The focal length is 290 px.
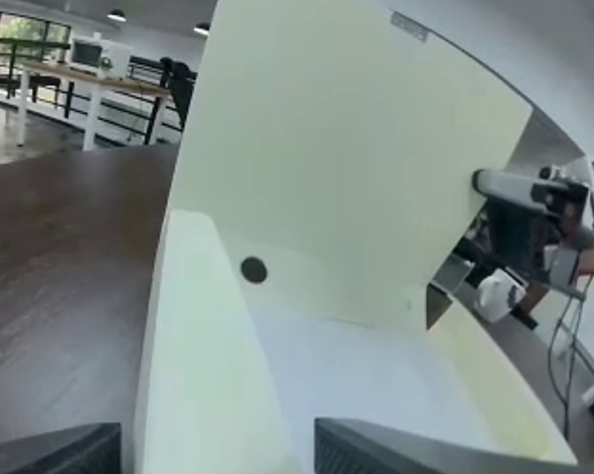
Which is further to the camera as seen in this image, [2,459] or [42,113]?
[42,113]

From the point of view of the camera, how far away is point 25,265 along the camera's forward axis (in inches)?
5.55

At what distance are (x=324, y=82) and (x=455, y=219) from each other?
20.8 centimetres

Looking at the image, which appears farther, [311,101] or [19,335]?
[311,101]

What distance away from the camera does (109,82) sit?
1.667 metres

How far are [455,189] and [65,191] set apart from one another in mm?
417

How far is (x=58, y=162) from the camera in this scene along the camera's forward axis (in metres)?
0.289

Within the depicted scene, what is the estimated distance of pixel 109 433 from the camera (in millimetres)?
63

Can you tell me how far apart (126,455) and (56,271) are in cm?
13.7

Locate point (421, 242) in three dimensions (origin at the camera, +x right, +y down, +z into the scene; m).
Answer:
(0.138, 0.004, 0.323)

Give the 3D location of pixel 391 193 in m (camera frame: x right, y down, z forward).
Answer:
(0.092, -0.043, 0.289)

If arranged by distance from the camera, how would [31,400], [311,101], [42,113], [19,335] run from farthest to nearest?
[42,113]
[311,101]
[19,335]
[31,400]

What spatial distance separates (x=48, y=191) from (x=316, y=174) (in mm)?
270

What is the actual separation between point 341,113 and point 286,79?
0.055 meters

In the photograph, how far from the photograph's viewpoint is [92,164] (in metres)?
0.327

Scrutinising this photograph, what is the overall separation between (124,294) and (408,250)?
0.284 m

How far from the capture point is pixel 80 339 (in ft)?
0.404

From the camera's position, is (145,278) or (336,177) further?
(336,177)

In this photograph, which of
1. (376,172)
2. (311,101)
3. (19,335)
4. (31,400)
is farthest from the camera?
(376,172)

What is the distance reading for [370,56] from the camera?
9.05 inches

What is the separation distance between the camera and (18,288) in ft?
0.405

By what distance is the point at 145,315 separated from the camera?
0.544ft

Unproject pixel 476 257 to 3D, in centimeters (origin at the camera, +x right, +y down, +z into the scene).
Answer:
(33.9, 3.0, 52.8)
